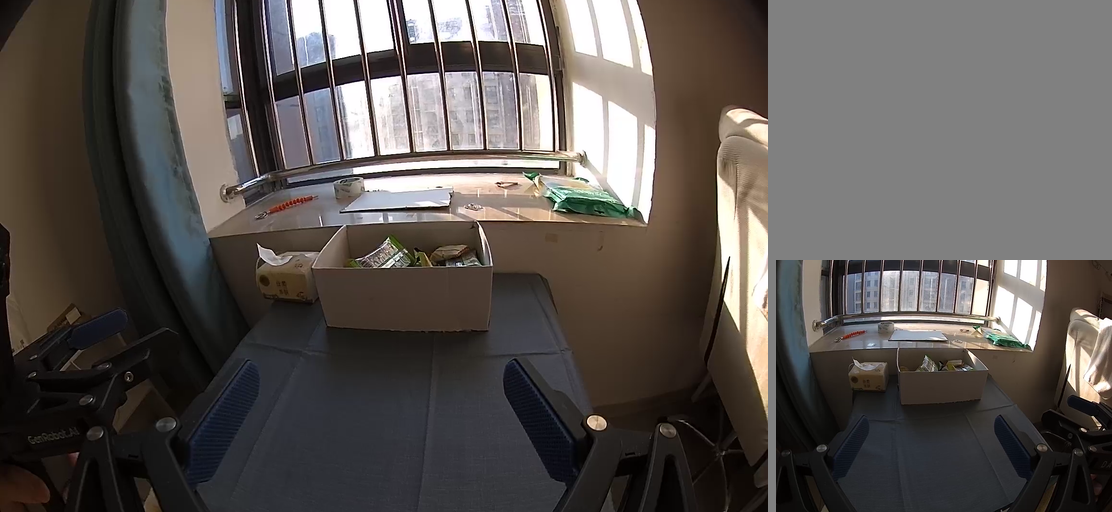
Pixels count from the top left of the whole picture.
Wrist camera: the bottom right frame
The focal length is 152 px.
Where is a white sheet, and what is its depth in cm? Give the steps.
Pixel: (918, 335)
Edge pixels: (891, 335), (945, 336)
Size in the image = sqrt((945 - 891)^2 + (336 - 335)^2) = 54 px
True size ≈ 27.7 cm
Distance from the camera = focal length * true size / size in the image = 152 * 27.7 / 54 = 78.0 cm
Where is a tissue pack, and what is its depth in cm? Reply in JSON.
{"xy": [868, 379], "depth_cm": 49.0}
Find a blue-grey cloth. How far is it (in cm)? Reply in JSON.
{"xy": [935, 447], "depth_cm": 34.1}
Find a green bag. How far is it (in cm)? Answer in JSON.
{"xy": [1004, 338], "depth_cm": 76.4}
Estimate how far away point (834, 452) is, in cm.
6.4
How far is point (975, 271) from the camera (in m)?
0.871
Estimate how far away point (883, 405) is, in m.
0.463
